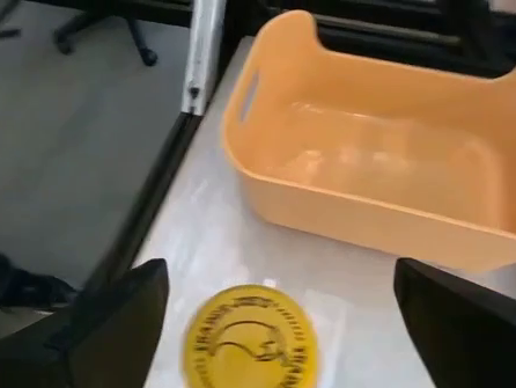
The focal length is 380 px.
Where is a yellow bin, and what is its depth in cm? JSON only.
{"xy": [405, 151], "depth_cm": 29.7}
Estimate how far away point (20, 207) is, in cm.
121.2
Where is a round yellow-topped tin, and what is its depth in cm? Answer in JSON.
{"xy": [249, 349], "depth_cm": 13.1}
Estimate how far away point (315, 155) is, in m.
0.298
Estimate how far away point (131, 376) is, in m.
0.082
